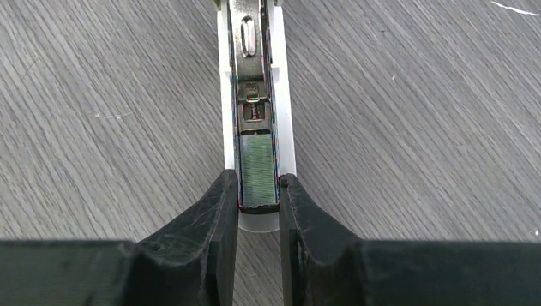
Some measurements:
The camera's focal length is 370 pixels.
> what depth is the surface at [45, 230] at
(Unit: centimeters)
roughly 15.3 cm
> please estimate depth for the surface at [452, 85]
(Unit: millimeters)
roughly 182 mm
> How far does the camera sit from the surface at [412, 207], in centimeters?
roughly 16.9 cm
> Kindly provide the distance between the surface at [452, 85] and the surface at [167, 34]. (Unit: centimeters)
roughly 14.0 cm
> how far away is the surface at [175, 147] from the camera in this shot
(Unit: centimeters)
roughly 16.4 cm
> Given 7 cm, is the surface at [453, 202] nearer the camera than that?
no
